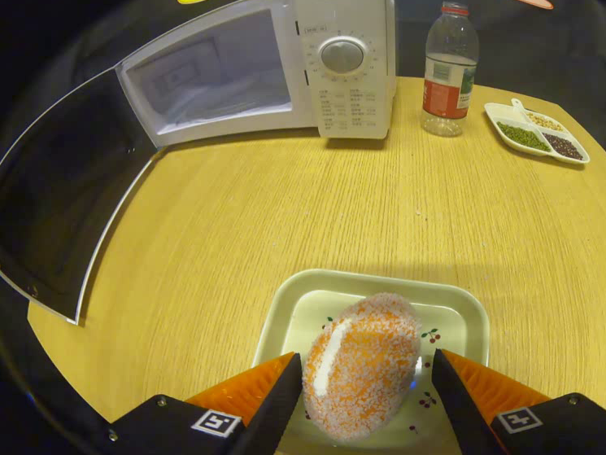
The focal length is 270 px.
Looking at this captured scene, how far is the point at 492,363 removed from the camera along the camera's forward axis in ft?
0.38

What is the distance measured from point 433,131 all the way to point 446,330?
0.27 metres

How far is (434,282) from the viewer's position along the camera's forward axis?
0.17 metres

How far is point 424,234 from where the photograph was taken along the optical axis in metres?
0.20

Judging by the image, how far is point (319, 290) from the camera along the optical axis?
185mm

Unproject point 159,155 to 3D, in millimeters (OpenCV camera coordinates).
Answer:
(-283, -156, 424)

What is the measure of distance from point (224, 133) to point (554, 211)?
1.430 ft

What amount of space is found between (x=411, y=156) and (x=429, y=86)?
0.347 feet

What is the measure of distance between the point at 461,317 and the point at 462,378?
2.69 inches

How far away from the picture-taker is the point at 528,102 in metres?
0.32

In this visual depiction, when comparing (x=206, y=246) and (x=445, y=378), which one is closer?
(x=445, y=378)

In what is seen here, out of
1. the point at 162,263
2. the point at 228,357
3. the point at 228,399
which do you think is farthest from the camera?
the point at 162,263

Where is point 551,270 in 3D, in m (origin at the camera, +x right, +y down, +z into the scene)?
(0.202, 0.036, 0.138)

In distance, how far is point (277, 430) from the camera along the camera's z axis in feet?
0.27

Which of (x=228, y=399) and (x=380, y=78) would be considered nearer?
(x=228, y=399)

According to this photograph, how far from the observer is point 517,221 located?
0.578 feet

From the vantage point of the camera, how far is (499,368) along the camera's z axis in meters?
0.11

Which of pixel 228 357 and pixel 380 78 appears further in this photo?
pixel 380 78

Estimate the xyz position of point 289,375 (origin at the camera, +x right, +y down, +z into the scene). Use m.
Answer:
(-0.012, 0.085, 0.115)

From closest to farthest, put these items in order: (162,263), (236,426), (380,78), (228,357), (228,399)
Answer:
1. (236,426)
2. (228,399)
3. (228,357)
4. (380,78)
5. (162,263)

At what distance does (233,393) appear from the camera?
0.302 feet

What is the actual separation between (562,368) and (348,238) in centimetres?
21.7

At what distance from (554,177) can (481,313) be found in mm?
235
